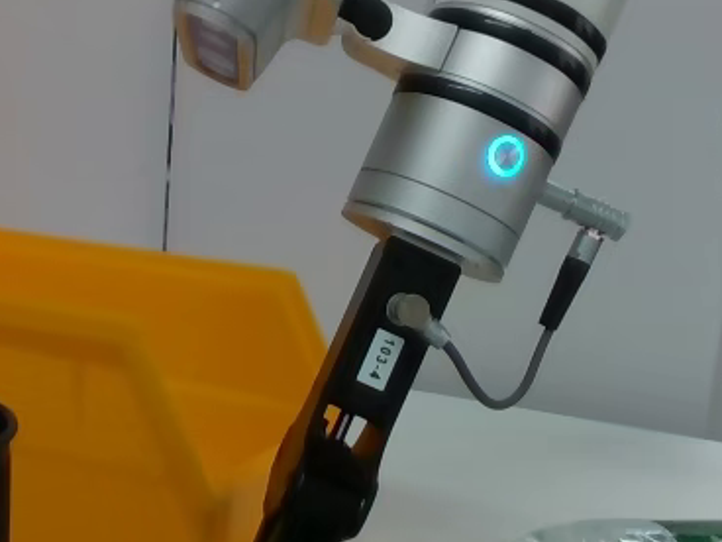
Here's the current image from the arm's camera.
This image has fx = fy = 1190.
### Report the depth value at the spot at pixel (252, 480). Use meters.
0.44 meters.

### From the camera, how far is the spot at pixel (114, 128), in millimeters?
795 millimeters.

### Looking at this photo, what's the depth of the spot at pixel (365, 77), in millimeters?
830 millimeters.

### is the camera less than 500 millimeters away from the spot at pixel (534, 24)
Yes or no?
Yes.

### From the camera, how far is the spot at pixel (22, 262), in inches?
23 inches.

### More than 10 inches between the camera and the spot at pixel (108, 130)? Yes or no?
Yes.

